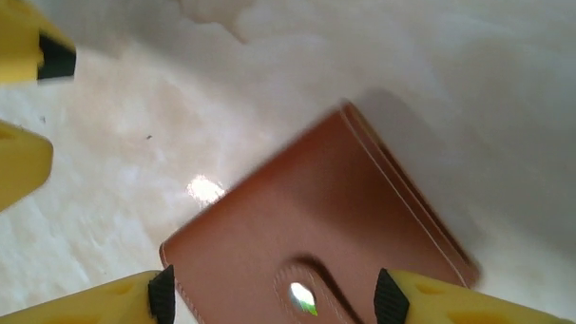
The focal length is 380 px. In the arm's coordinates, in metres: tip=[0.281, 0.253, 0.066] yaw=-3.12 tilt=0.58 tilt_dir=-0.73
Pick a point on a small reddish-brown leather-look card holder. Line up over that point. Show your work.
Small reddish-brown leather-look card holder: at (278, 262)
Going straight down, the gripper lands at: (325, 240)
Offset right in the image ≈ -0.018 m
Offset up in the image ≈ -0.011 m
Image right, in the arm's axes = (cos(yaw), sin(yaw)) = (cos(-3.12), sin(-3.12)) = (-1.000, -0.022)
Image up, in the arm's axes = (-sin(yaw), cos(yaw)) = (0.022, -1.000)
Move = offset right × image right + offset up × image up = -0.018 × (-1.000, -0.022) + (-0.011) × (0.022, -1.000) = (0.018, 0.011) m
New position = tip + move = (0.281, 0.253) + (0.018, 0.011) = (0.299, 0.264) m
Length of the move = √(0.018² + 0.011²) = 0.021 m
Already lined up (within 0.02 m)? 0.021 ≥ 0.02, so no
